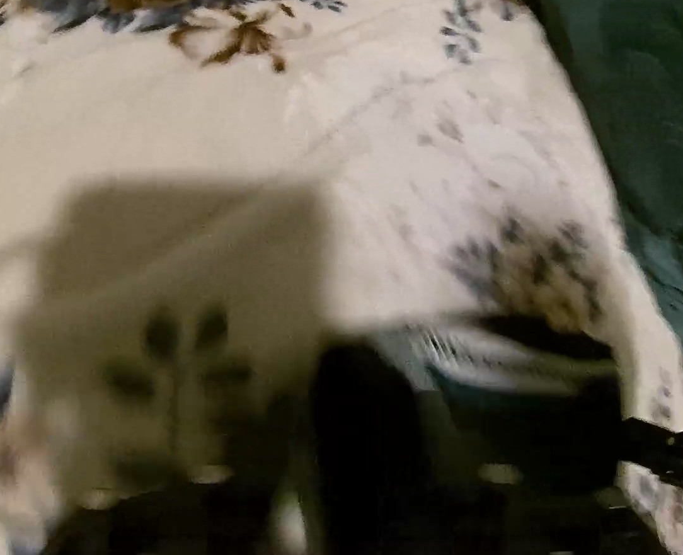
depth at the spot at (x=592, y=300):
276 mm
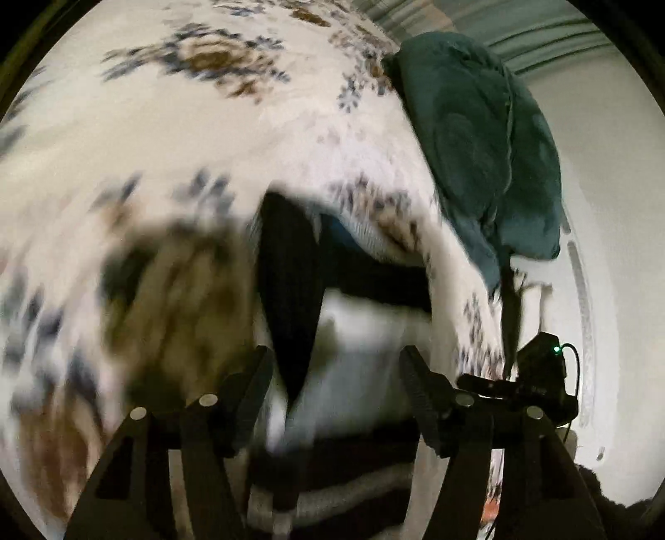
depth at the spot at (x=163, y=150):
157 mm
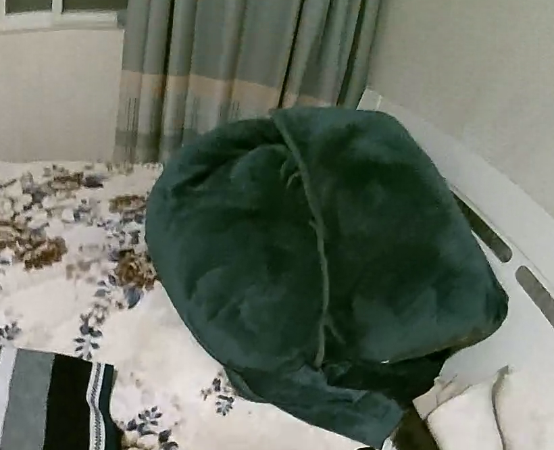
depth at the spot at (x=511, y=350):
758 mm
